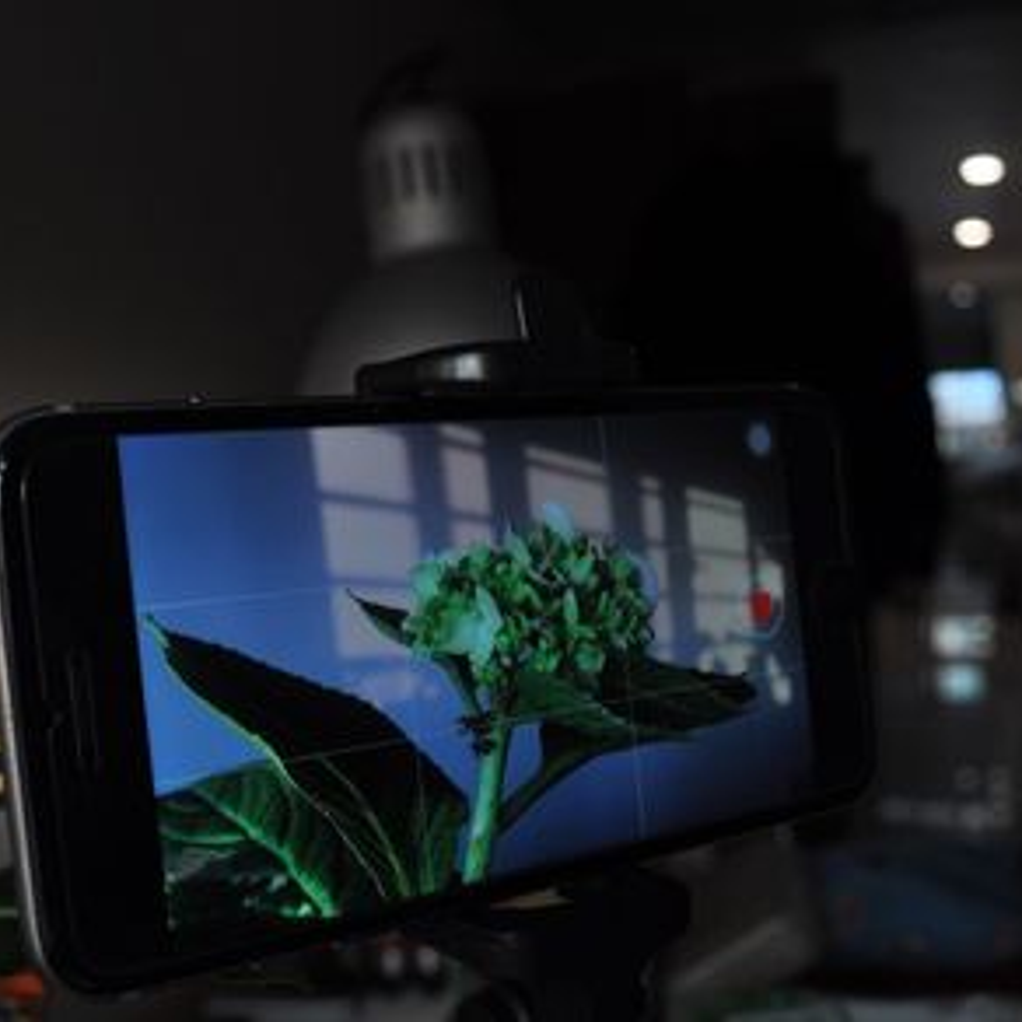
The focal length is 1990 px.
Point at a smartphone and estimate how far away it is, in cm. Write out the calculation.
Location: (404, 656)
Opposite edges: (5, 719), (845, 586)
Apparent span = √((845 − 5)² + (719 − 586)²) = 850 px
Physical span ≈ 14.3 cm
Depth = focal length × physical span ÷ apparent span = 1990 × 14.3 ÷ 850 = 33.5 cm
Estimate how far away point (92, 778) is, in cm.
30.2
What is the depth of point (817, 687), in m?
0.390
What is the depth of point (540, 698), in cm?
34.4
